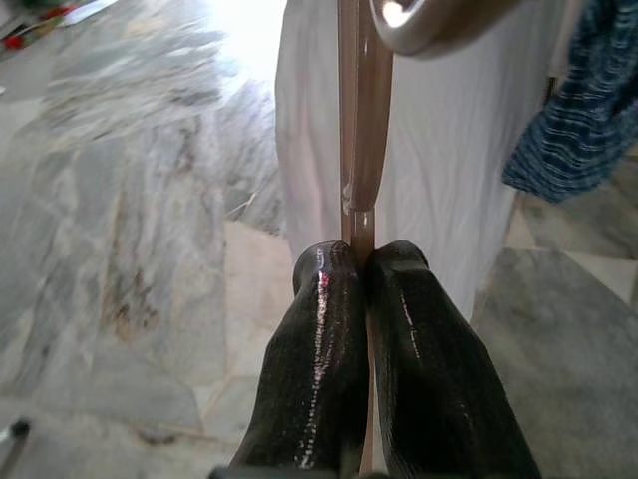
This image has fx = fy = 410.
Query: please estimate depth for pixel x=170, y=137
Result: approx. 125.4 cm
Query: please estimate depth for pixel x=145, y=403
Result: approx. 83.5 cm
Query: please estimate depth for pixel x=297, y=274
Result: approx. 8.9 cm
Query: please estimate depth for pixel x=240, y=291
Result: approx. 93.0 cm
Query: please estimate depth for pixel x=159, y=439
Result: approx. 79.9 cm
